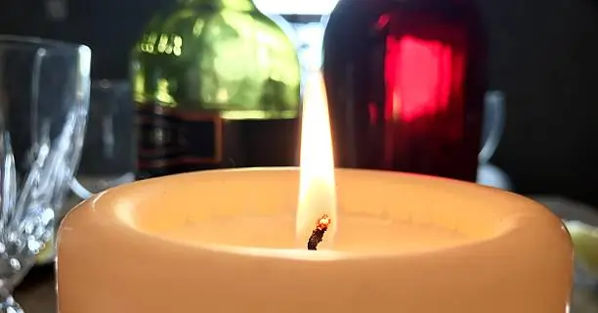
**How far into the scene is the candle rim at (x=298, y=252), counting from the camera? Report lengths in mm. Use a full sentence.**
The distance from the camera to the candle rim at (x=298, y=252) is 194 mm.

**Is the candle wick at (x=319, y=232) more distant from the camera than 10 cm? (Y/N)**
Y

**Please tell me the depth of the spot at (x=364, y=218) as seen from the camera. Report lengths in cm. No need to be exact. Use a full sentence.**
The spot at (x=364, y=218) sits 25 cm from the camera.

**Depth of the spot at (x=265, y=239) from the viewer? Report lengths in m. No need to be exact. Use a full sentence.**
The spot at (x=265, y=239) is at a depth of 0.24 m.

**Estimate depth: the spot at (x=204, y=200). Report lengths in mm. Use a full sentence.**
The spot at (x=204, y=200) has a depth from the camera of 244 mm.

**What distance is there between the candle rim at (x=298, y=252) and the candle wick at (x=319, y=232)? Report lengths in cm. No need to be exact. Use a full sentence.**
The candle rim at (x=298, y=252) and the candle wick at (x=319, y=232) sit about 3 cm from each other.

